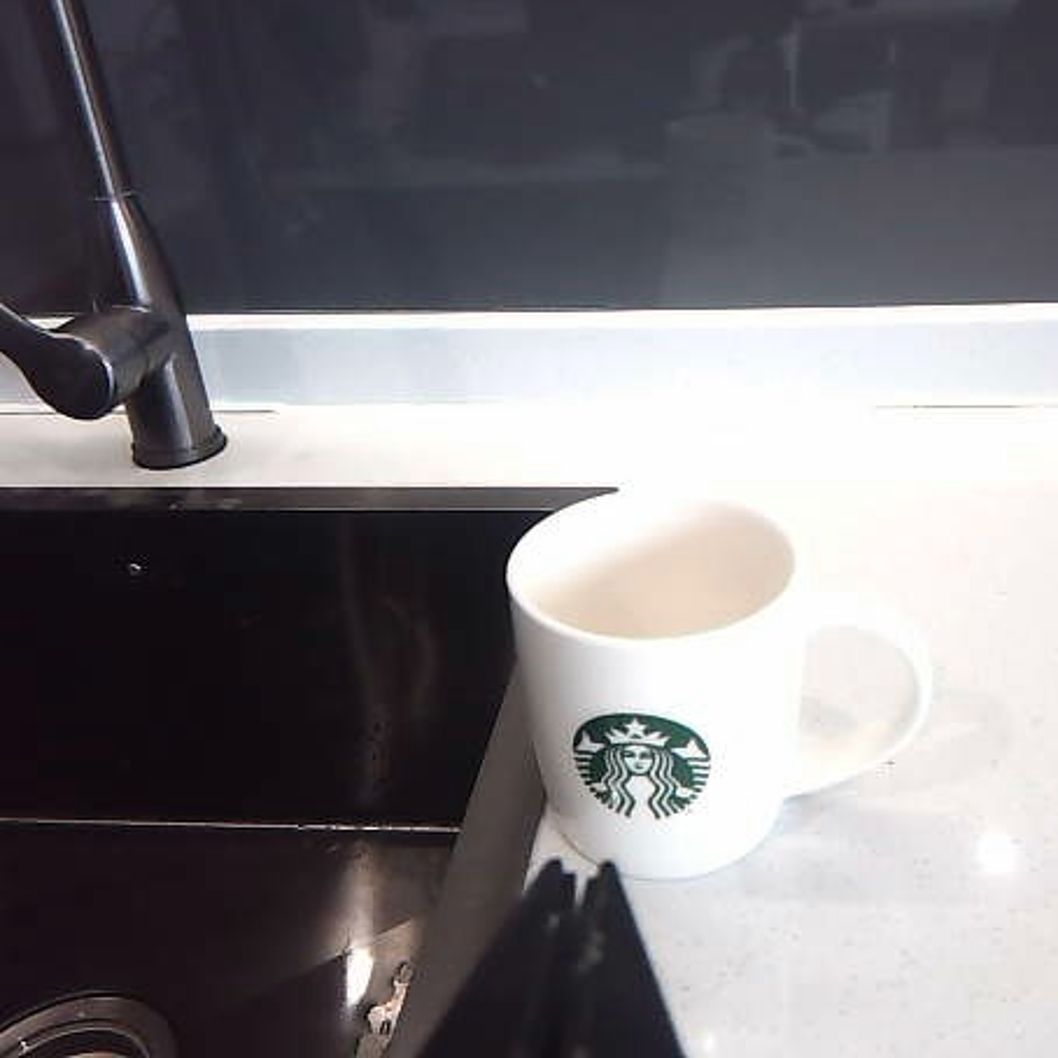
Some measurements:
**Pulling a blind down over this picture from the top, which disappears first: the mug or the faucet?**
the faucet

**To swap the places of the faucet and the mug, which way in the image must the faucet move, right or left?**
right

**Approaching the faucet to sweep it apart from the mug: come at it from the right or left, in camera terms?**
right

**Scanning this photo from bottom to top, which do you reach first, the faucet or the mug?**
the mug

